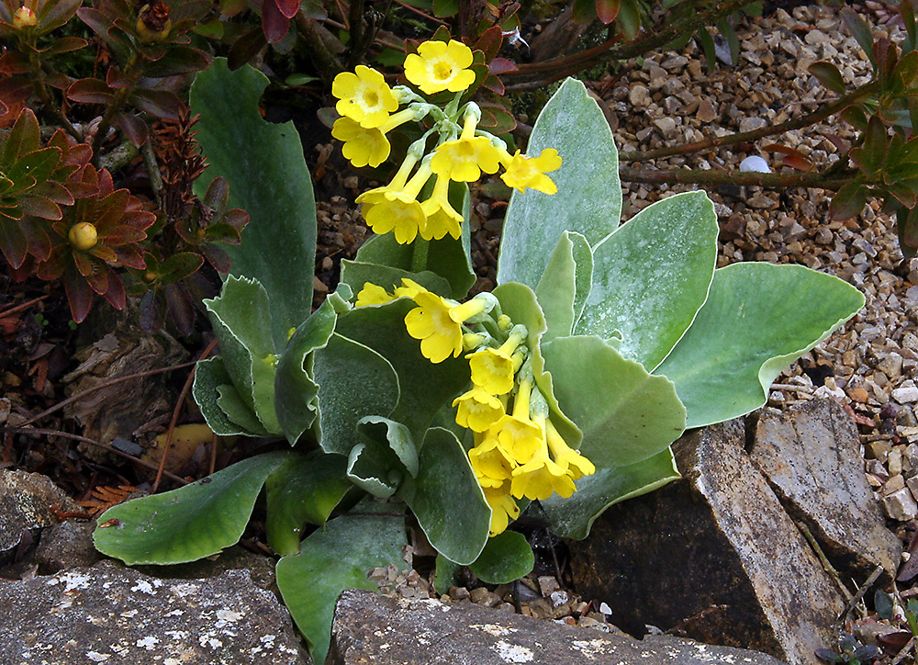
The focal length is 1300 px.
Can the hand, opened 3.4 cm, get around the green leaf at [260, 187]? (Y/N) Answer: N
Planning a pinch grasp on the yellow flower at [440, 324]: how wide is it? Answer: 2.4 cm
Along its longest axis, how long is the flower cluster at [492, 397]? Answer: 8.9 cm
